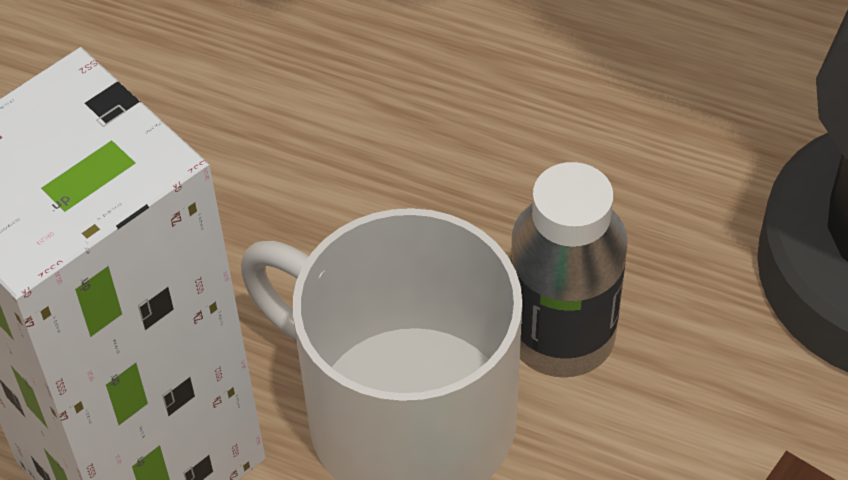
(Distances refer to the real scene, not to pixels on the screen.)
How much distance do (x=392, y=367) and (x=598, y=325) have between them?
88 mm

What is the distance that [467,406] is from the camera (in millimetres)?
654

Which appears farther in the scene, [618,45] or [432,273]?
[618,45]

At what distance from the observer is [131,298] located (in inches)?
22.81

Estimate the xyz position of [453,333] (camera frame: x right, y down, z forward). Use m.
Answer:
(0.012, 0.039, 0.747)

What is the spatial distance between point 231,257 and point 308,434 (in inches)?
3.74

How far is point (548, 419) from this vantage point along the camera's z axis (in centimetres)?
72.9

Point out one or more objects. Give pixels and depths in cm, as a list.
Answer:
- bottle (569, 271): 68.3 cm

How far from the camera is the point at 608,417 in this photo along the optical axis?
72.9 cm

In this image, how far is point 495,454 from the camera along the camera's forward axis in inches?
27.70

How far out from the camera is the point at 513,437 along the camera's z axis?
0.72m

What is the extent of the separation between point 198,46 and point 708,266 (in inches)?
10.34

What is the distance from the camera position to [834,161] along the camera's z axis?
2.489 feet

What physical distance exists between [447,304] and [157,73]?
0.662 ft

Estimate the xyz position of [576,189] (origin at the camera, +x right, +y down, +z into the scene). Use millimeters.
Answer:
(57, -19, 676)

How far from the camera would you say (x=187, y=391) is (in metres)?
0.64

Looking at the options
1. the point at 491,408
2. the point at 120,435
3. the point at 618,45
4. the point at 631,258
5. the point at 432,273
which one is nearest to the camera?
the point at 120,435

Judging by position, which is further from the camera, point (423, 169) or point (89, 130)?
point (423, 169)
